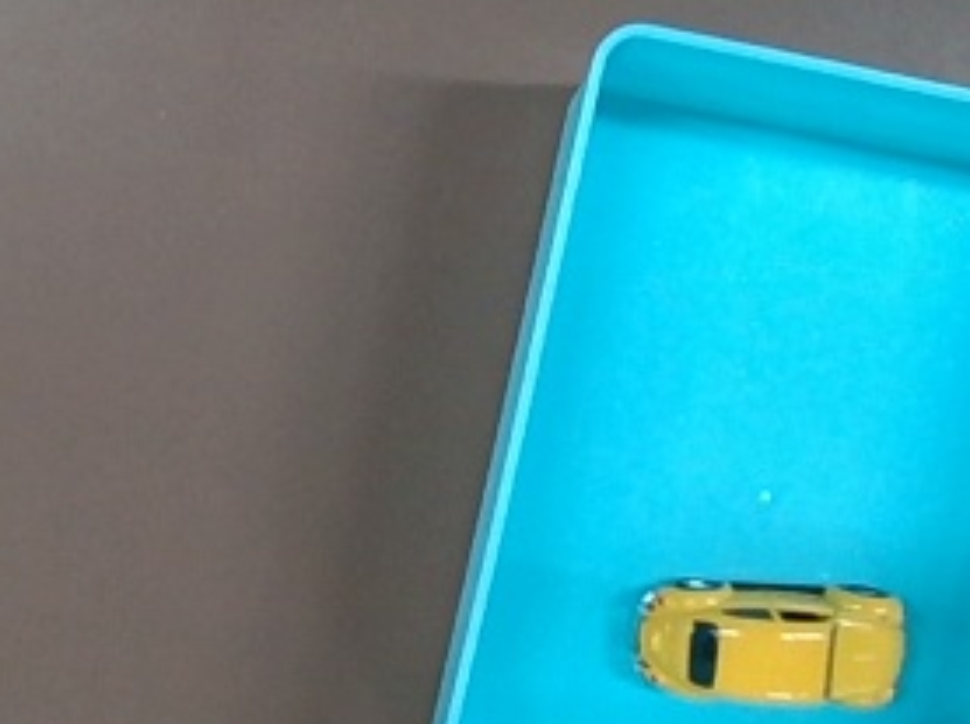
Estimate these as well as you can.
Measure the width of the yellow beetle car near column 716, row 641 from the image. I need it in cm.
4.5 centimetres.
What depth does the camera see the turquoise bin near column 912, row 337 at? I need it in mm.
543 millimetres.
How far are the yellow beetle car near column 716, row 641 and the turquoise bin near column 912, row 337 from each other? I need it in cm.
14.7 centimetres.
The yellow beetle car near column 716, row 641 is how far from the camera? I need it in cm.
52.5 centimetres.
